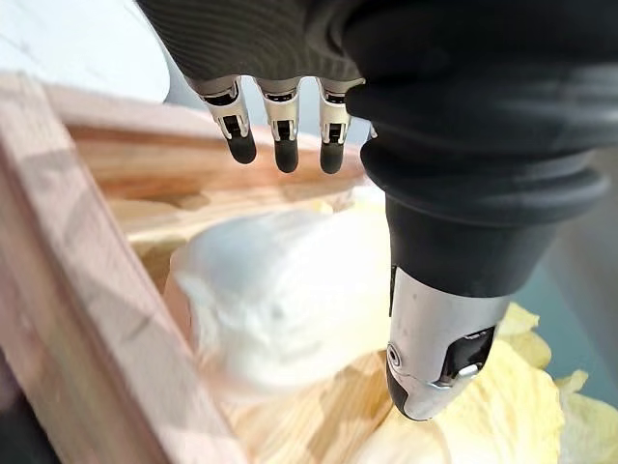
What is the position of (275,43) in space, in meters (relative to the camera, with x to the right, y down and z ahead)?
(-0.011, -0.054, 0.079)

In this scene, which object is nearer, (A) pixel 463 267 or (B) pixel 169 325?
(A) pixel 463 267

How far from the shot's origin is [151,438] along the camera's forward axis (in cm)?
7.9

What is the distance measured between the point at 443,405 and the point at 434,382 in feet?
0.049

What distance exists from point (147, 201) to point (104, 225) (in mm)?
109

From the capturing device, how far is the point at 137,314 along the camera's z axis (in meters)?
0.091

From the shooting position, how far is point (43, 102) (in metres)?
0.103

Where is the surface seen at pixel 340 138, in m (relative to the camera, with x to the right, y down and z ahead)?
(0.012, -0.057, 0.160)

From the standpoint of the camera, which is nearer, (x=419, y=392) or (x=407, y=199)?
(x=407, y=199)

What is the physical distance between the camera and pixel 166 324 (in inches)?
3.79

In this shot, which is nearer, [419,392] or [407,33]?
[407,33]

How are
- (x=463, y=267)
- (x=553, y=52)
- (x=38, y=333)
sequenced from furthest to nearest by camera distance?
(x=38, y=333)
(x=463, y=267)
(x=553, y=52)

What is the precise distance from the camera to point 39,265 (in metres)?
0.083

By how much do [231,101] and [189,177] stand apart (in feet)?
0.273

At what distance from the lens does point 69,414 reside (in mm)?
89

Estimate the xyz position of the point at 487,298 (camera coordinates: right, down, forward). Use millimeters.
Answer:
(39, 13, 67)

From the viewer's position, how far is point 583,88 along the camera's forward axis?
0.043 m

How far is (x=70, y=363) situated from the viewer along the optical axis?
0.281ft

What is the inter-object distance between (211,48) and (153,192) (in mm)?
137

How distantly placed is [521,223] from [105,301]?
0.359ft

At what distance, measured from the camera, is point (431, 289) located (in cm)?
6.9

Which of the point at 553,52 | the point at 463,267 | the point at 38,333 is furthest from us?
the point at 38,333

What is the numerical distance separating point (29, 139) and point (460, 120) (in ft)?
0.409
